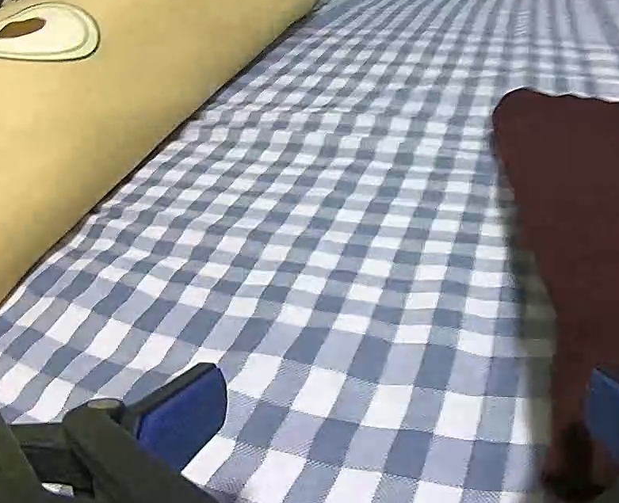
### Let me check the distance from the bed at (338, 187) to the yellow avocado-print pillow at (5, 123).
~0.236m

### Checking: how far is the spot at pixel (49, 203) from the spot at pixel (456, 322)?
~0.266m

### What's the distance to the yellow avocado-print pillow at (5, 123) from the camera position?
~0.349m

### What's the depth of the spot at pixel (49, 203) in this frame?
~0.360m

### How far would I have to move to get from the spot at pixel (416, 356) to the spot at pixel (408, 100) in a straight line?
~0.327m

